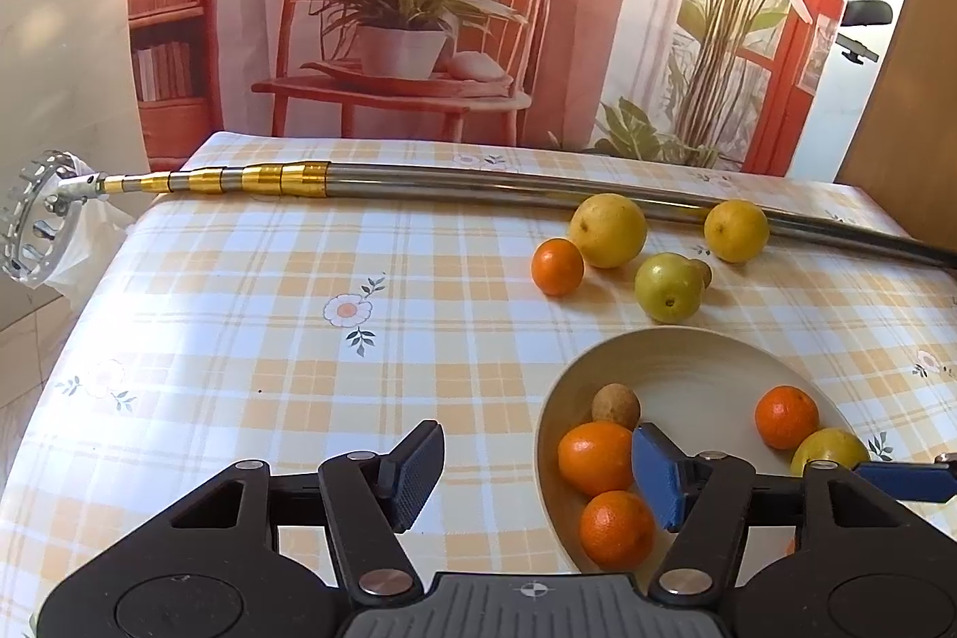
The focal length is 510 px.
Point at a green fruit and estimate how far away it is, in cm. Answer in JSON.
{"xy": [667, 282], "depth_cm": 32.5}
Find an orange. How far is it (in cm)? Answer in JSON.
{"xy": [618, 522], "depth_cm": 19.3}
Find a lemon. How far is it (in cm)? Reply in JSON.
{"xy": [735, 227], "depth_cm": 39.4}
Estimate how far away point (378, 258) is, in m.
0.35
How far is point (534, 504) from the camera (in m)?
0.23
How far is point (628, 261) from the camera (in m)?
0.37
